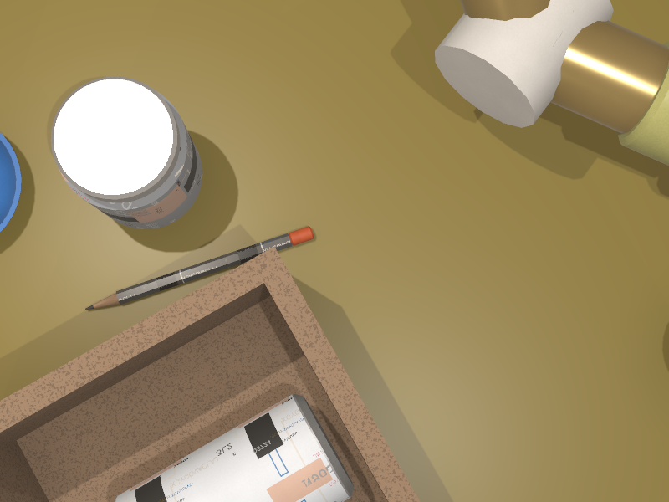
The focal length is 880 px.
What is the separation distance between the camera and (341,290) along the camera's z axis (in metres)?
0.545

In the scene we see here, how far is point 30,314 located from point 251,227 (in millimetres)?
144

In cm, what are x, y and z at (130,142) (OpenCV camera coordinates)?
(-10.3, -5.5, 44.3)

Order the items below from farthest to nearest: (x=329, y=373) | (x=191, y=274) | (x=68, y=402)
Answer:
(x=191, y=274) > (x=68, y=402) > (x=329, y=373)

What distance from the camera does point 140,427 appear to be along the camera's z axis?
0.528m

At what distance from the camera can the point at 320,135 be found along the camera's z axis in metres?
0.555

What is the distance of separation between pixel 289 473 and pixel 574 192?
0.253m

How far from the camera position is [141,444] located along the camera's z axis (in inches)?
20.76

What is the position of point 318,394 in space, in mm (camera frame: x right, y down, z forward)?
(-10, 87, 535)

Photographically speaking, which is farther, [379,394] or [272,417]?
[379,394]

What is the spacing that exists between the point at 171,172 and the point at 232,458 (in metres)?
0.155

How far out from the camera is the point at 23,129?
54.7 cm

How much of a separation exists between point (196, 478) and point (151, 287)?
0.123 m

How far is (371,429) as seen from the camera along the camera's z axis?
41.9cm

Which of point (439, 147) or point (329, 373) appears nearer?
point (329, 373)

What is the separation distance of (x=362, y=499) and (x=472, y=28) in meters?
0.281

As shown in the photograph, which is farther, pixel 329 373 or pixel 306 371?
pixel 306 371

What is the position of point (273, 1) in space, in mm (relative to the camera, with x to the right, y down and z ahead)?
(-39, -160, 563)

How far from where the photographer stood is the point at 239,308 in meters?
0.496

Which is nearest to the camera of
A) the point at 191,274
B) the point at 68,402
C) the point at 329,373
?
the point at 329,373

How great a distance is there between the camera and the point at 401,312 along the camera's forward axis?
546mm

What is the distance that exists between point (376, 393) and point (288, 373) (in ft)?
0.183

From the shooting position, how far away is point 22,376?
20.92 inches
